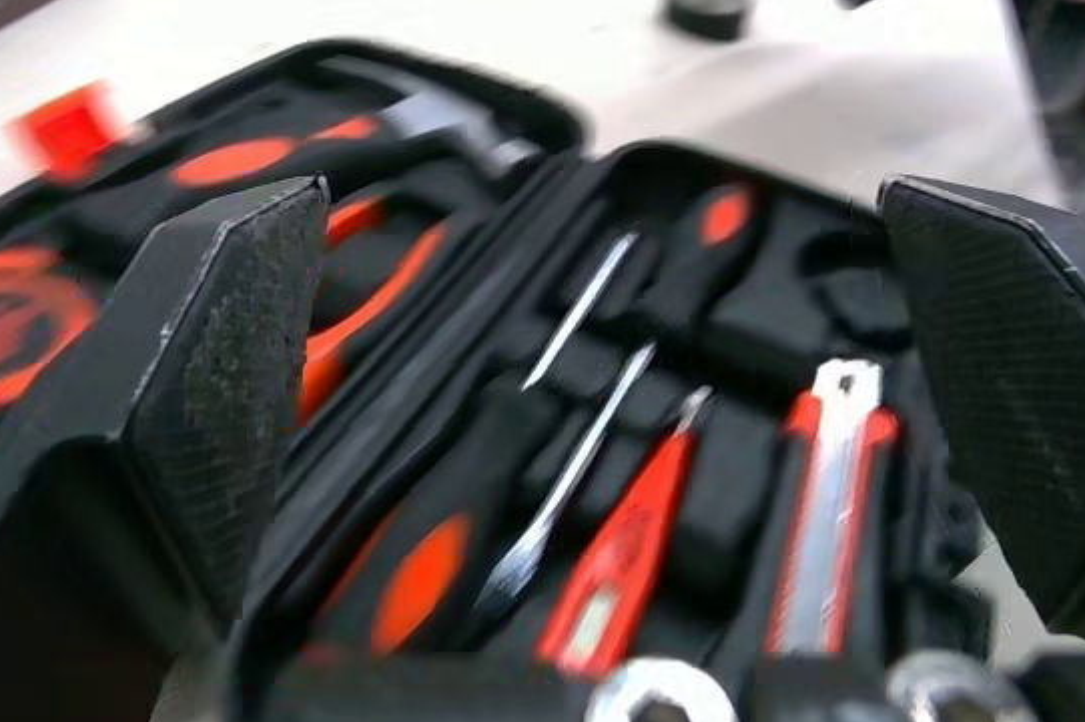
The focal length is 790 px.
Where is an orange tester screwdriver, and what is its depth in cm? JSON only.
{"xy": [596, 616], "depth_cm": 16.7}
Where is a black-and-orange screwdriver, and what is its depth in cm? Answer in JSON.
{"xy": [819, 536], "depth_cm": 18.0}
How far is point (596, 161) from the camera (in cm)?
27.8
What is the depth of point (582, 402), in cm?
20.8
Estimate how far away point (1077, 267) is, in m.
0.07
